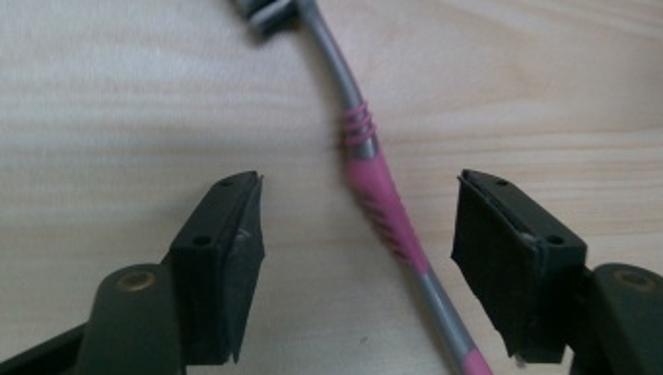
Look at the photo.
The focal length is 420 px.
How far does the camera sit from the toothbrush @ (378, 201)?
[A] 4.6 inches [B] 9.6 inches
[A] 4.6 inches

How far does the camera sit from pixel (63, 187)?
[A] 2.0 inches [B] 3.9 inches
[B] 3.9 inches

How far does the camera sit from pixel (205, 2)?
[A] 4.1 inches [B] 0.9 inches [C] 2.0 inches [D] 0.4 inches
[A] 4.1 inches

